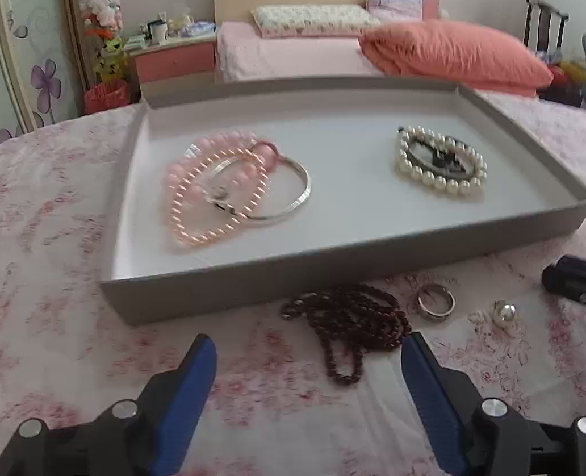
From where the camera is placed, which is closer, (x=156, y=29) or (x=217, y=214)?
(x=217, y=214)

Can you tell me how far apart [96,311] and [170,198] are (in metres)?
0.080

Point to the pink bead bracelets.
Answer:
(212, 196)

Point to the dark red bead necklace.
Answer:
(348, 324)

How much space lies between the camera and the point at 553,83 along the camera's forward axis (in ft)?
5.371

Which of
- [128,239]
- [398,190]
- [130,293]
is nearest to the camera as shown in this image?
[130,293]

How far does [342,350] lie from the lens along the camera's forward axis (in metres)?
0.154

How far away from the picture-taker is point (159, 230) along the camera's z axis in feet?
0.665

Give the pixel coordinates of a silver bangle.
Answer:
(294, 202)

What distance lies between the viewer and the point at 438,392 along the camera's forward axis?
7.9 cm

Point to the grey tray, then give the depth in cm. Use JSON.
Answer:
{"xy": [311, 276], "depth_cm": 16.2}

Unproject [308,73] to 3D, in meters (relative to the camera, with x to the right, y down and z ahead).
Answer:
(0.053, -0.619, 1.211)

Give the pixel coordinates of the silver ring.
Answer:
(436, 303)

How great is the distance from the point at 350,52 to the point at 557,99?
154.5cm

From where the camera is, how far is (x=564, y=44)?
1796 mm

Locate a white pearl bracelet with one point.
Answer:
(442, 165)

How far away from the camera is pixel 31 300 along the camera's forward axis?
16.6cm

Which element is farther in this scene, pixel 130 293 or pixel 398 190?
pixel 398 190

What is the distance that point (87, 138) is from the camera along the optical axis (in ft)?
0.978

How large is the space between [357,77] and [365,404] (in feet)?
0.951

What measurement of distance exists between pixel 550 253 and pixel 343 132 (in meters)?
0.194

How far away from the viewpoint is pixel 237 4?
1.718m

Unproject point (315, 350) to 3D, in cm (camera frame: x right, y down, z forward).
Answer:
(1.0, 5.2, 15.4)
